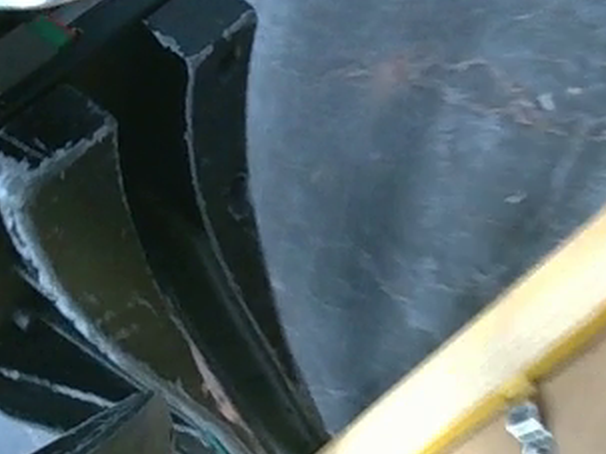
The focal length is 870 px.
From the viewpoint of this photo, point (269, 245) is 26.1 cm away.
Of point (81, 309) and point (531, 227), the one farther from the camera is point (531, 227).
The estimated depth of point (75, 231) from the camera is 14.7 cm.
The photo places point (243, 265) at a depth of 18.8 cm.
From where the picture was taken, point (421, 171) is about 21.4 cm away.
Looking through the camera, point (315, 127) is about 24.8 cm away.
